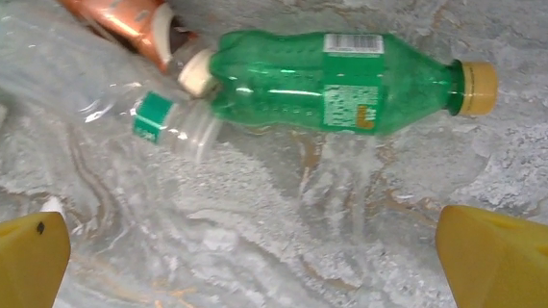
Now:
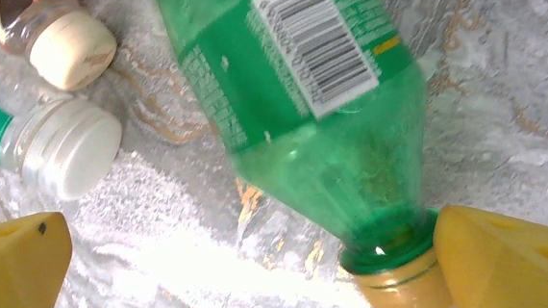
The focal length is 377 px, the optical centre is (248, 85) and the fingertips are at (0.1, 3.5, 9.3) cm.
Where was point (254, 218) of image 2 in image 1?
[311, 178]
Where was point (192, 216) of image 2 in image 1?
[267, 182]
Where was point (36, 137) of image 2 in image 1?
[184, 122]
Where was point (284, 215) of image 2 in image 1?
[330, 174]
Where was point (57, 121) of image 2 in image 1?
[194, 115]
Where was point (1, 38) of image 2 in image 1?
[164, 61]
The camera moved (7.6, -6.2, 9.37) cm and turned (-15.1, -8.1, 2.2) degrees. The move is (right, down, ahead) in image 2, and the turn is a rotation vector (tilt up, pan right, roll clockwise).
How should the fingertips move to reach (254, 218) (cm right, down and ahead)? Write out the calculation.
Match in image 1: (311, 178)
Lens distortion: small
Corrected for the turn = (311, 178) rotated by (15.1, 8.1, -2.2) degrees = (367, 75)
Shift in y = 75 - 218 = -143 px
Pixels from centre = 75 - 85 = -10 px
Depth = (focal length * move down - pixels from centre * move ahead) / shift = (377 * (-6.2) - (-10) * 9.37) / (-143) = (-2337.4 - (-93.7)) / (-143) = -2243.7 / (-143) = 15.7 cm
Right of the camera = (x - centre x) * depth / focal length = (254 - 248) * 15.7 / 377 = 0.2 cm
Down from the camera = (y - centre y) * depth / focal length = (218 - 85) * 15.7 / 377 = 5.5 cm
Offset = (right, down, depth) - fingertips = (0.2, 5.5, 15.7) - (0.1, 3.5, 9.3) = (0.1, 2.0, 6.4) cm
If I closed now, would that point be between the fingertips? no
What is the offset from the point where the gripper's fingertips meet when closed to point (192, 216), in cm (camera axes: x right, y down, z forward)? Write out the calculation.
Match in image 1: (267, 182)
Lens distortion: small
Corrected for the turn = (267, 182) rotated by (15.1, 8.1, -2.2) degrees = (322, 79)
Shift in y = 79 - 216 = -137 px
Pixels from centre = 79 - 85 = -6 px
Depth = (focal length * move down - pixels from centre * move ahead) / shift = (377 * (-6.2) - (-6) * 9.37) / (-137) = (-2337.4 - (-56.22)) / (-137) = -2281.18 / (-137) = 16.7 cm
Right of the camera = (x - centre x) * depth / focal length = (192 - 248) * 16.7 / 377 = -2.5 cm
Down from the camera = (y - centre y) * depth / focal length = (216 - 85) * 16.7 / 377 = 5.8 cm
Offset = (right, down, depth) - fingertips = (-2.5, 5.8, 16.7) - (0.1, 3.5, 9.3) = (-2.6, 2.3, 7.4) cm
If I closed now, would that point be between the fingertips? no
